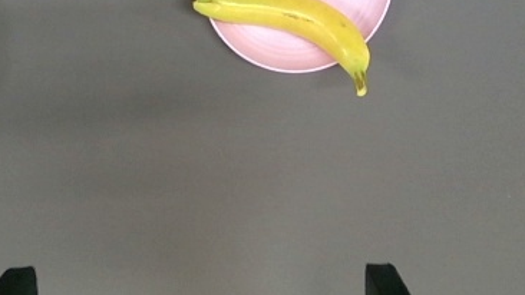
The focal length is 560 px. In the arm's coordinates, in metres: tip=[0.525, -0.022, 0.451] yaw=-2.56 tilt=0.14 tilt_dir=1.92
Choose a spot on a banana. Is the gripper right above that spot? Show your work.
Banana: at (240, 3)
Where the gripper would land: (237, 26)
Offset right in the image ≈ 0.003 m
Offset up in the image ≈ 0.029 m
Image right, in the arm's axes = (cos(yaw), sin(yaw)) = (cos(-2.56), sin(-2.56)) = (-0.836, -0.549)
Image up, in the arm's axes = (-sin(yaw), cos(yaw)) = (0.549, -0.836)
Move = offset right × image right + offset up × image up = 0.003 × (-0.836, -0.549) + 0.029 × (0.549, -0.836) = (0.013, -0.026) m
New position = tip + move = (0.525, -0.022) + (0.013, -0.026) = (0.538, -0.048) m
Length of the move = √(0.013² + (-0.026)²) = 0.029 m
Lined up (within 0.02 m)? 0.029 ≥ 0.02, so no
